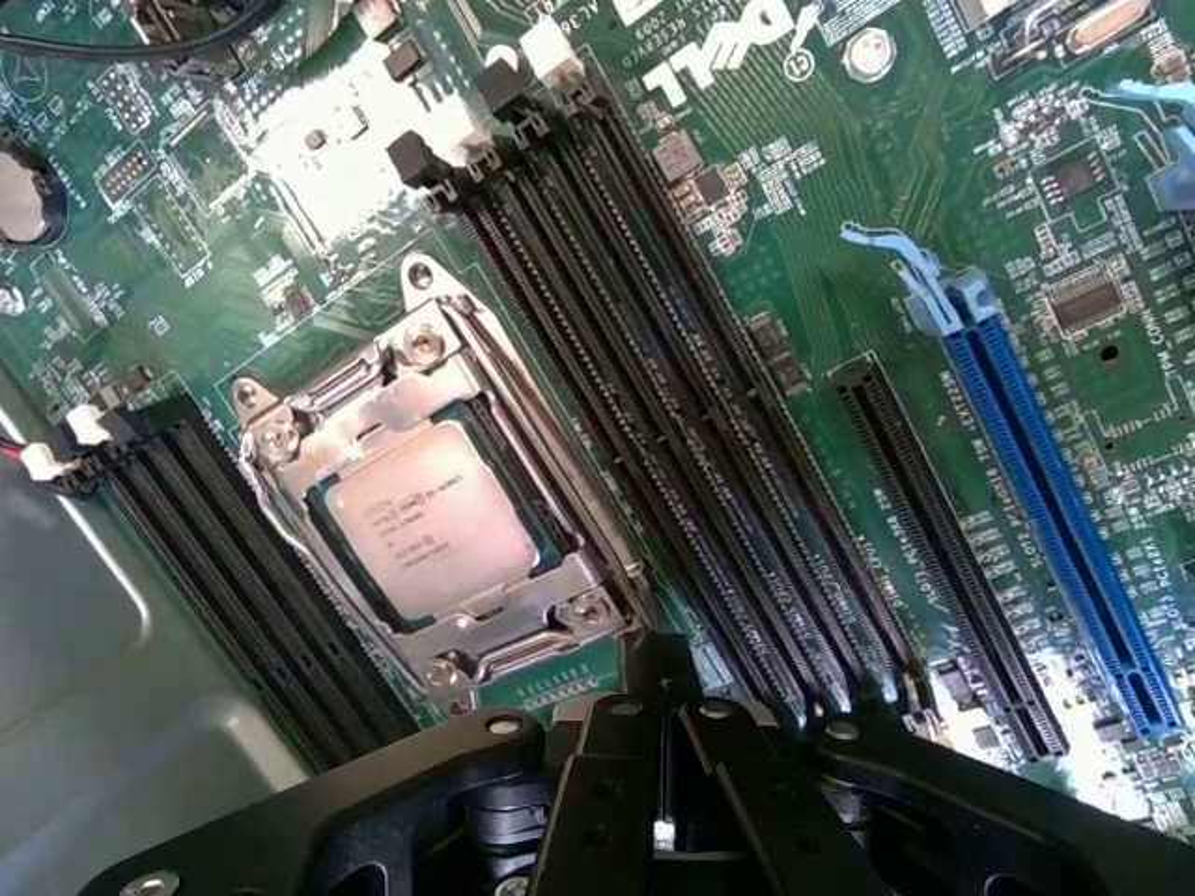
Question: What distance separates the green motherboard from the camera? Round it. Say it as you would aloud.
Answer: Sixteen centimetres

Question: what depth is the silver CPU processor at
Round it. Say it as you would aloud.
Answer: Sixteen centimetres

